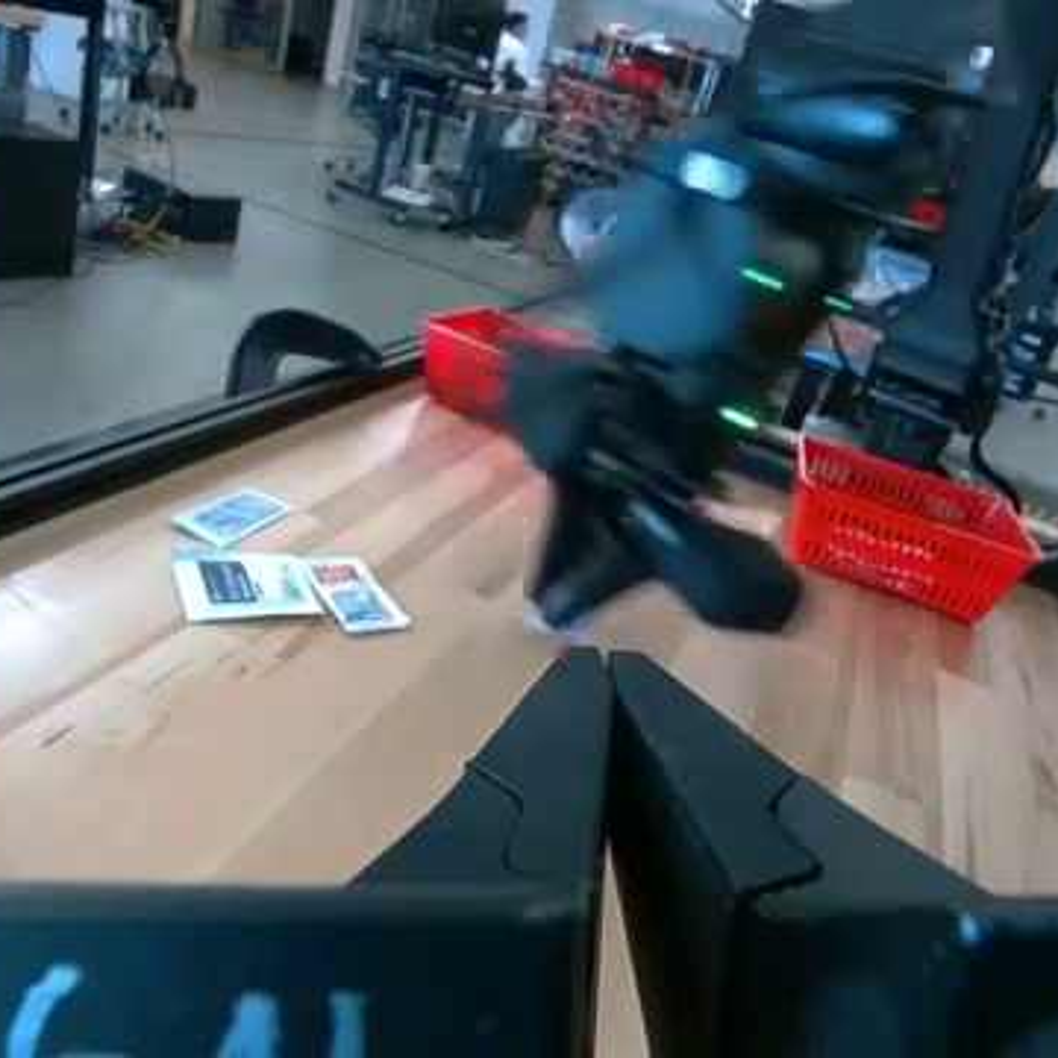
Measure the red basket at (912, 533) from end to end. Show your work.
True size ≈ 14.2 cm
Opposite edges: (796, 496), (1024, 572)
Size in the image = √((1024 - 796)² + (572 - 496)²) = 240 px
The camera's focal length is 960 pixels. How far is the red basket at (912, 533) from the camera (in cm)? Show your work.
Depth = focal length × true size / size in the image = 960 × 14.2 / 240 = 56.8 cm
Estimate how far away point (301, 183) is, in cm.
431.6
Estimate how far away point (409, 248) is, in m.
4.358
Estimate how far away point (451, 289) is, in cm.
383.8
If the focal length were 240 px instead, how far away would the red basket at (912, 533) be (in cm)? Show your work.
Depth = focal length × true size / size in the image = 240 × 14.2 / 240 = 14.2 cm
